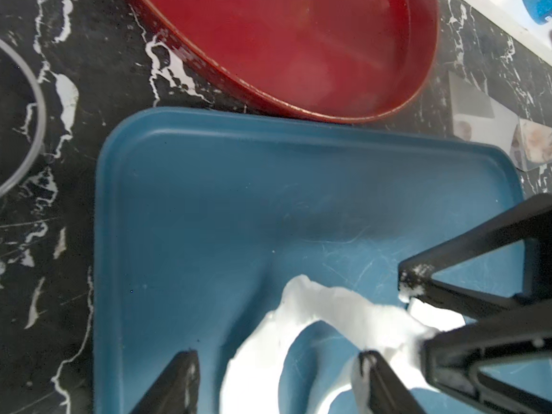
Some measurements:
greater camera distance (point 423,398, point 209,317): Point 423,398
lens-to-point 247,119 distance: 19 cm
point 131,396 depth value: 14 cm
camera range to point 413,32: 29 cm
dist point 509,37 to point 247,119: 45 cm
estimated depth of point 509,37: 42 cm
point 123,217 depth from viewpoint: 15 cm
